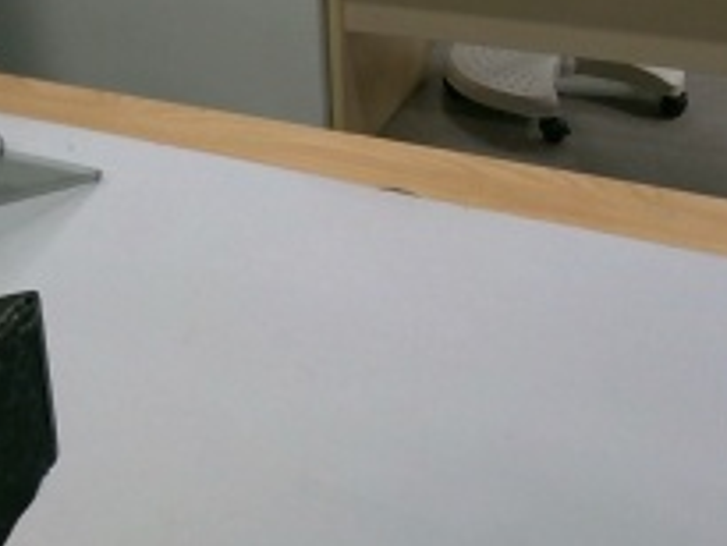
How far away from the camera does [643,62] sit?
1.339 meters

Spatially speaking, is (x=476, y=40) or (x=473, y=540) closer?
(x=473, y=540)

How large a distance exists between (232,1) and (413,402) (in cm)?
141.3

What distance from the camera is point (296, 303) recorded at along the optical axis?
13.84 inches

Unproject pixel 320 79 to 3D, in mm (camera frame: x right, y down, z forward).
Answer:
(-88, -396, 1575)

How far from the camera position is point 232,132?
0.540 m

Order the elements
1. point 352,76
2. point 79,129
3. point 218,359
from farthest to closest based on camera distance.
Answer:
point 352,76 → point 79,129 → point 218,359

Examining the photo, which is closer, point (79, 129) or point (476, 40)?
point (79, 129)

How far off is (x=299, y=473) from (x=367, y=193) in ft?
0.645

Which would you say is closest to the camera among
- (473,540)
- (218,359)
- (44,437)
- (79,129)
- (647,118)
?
(44,437)

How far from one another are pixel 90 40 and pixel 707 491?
1744 millimetres

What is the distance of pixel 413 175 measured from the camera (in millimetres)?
481

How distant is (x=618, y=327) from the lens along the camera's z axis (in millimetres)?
335

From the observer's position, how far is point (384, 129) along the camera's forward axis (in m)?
1.875

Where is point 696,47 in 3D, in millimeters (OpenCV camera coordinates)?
(551, -373, 1293)

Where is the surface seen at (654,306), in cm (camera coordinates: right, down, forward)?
(12.8, 1.5, 34.5)

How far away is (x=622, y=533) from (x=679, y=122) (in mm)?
1817

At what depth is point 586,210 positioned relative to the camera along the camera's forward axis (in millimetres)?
444

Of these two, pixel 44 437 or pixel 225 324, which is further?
pixel 225 324

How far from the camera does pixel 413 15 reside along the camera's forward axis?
1444 millimetres

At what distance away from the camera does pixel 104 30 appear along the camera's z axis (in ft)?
5.563

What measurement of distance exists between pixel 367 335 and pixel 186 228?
128 mm

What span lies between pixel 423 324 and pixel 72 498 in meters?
0.157
